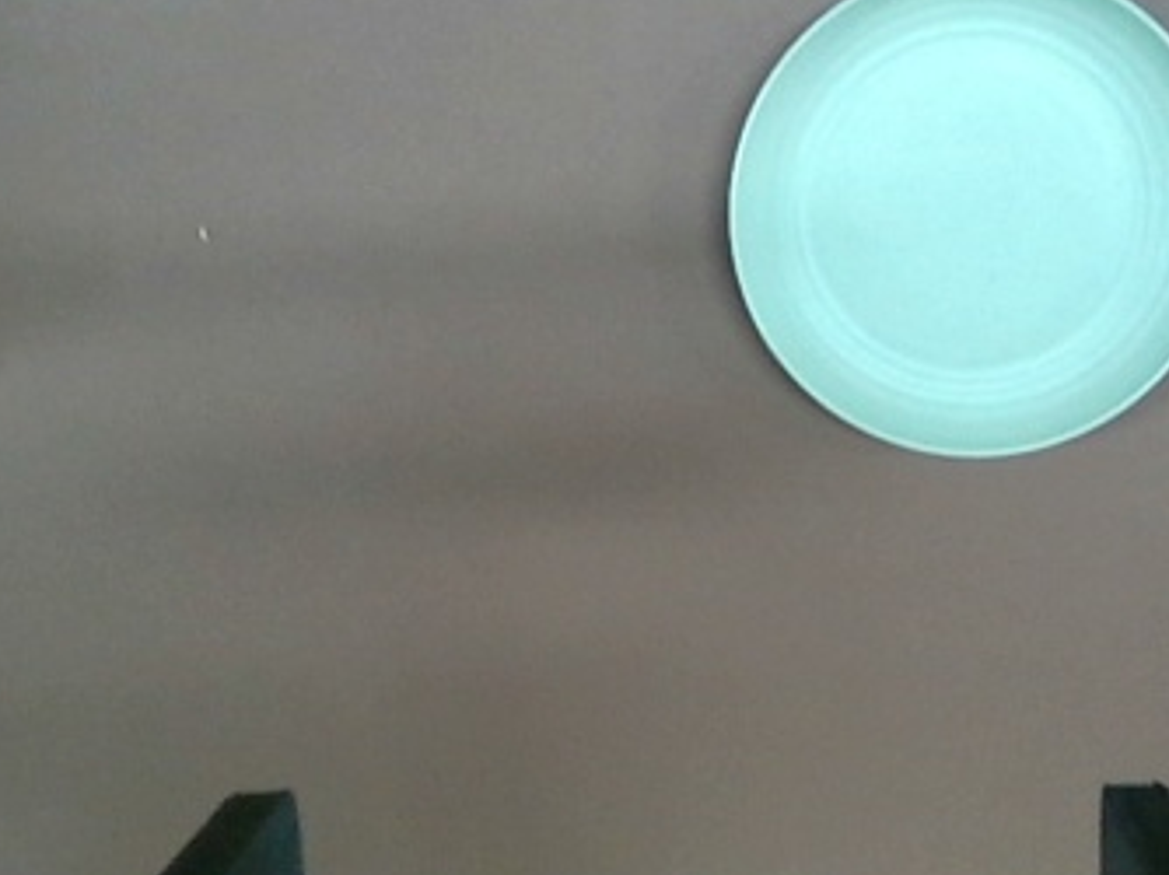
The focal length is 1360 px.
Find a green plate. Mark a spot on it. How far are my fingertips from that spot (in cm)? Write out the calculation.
Where the fingertips would meet: pixel (702, 810), depth ≈ 16.4 cm
Green plate: pixel (981, 187), depth ≈ 62.1 cm
Ahead = object depth - fingertip depth = 62.1 - 16.4 = 45.7 cm
Right of the fingertips ≈ 9.8 cm
Down from the fingertips ≈ -11.9 cm
Straight-line distance = √(ahead² + right² + down²) = √(45.7² + 9.8² + (-11.9)²) = 48.2 cm
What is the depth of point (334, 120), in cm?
63.3
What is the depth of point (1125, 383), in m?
0.63
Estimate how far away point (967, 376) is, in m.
0.64
